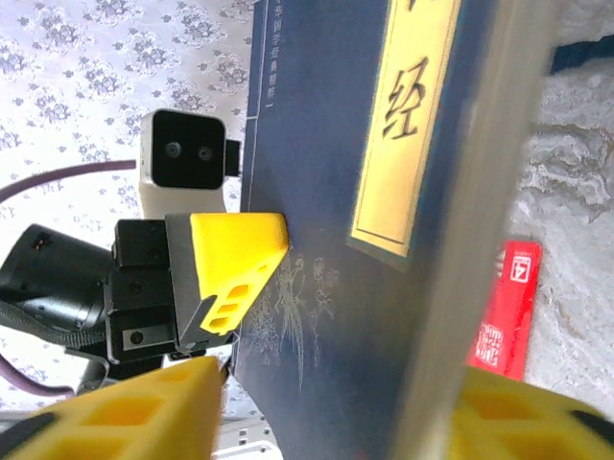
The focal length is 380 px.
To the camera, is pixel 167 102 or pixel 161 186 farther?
pixel 167 102

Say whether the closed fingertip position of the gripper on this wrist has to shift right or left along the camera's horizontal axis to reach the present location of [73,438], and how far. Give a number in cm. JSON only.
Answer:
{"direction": "left", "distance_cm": 3.8}

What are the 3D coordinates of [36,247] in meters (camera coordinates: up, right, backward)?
(-0.010, -0.160, -0.219)

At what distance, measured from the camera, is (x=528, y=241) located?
33.6 centimetres

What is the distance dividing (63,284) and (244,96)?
489mm

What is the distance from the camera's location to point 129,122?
0.608m

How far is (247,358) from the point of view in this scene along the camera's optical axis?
155mm

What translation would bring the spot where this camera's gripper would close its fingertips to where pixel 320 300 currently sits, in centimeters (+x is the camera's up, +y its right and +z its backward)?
(1.7, 0.2, -0.6)

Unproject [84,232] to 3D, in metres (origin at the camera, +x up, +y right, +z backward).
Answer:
(-0.003, -0.381, -0.634)

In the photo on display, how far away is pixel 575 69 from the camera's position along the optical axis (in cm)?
32.1

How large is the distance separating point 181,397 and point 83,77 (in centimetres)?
66.7

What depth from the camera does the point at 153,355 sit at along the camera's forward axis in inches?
7.09

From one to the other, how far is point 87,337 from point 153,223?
11.8 cm

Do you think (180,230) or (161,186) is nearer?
(180,230)

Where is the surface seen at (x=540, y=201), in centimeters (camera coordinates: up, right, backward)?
(2.6, 21.0, -33.5)

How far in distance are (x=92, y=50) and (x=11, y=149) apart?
0.203m

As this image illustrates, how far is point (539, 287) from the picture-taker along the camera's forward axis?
0.323 metres

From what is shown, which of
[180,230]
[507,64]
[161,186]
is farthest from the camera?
[161,186]

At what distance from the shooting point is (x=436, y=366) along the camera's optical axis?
0.063m

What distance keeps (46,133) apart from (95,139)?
72 mm

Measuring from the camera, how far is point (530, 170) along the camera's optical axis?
0.351 meters

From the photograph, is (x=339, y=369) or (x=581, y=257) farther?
(x=581, y=257)

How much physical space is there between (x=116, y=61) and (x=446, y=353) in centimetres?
68.0

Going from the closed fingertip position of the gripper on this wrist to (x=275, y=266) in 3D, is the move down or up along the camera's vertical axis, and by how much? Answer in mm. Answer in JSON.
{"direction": "up", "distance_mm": 23}

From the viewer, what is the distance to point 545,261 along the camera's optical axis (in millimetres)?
321

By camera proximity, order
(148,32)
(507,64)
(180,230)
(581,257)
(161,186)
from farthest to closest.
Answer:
1. (148,32)
2. (581,257)
3. (161,186)
4. (180,230)
5. (507,64)

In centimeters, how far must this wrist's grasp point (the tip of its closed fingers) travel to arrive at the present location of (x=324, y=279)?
2.3
